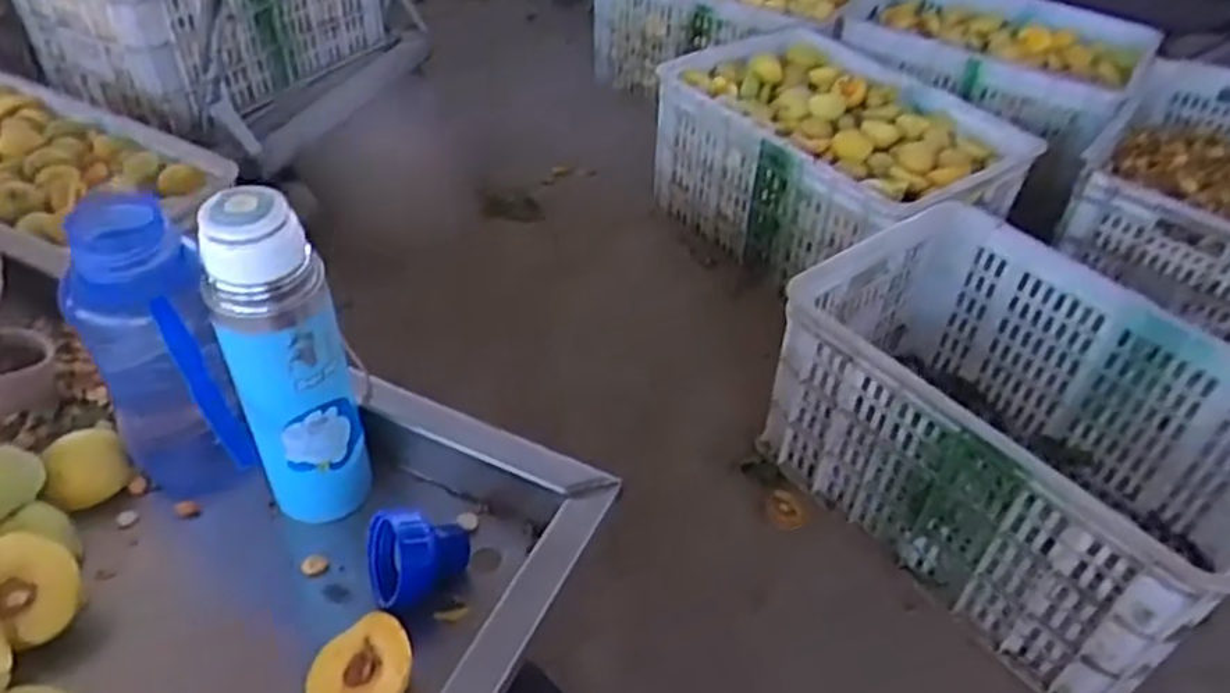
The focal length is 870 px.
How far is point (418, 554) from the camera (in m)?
0.523
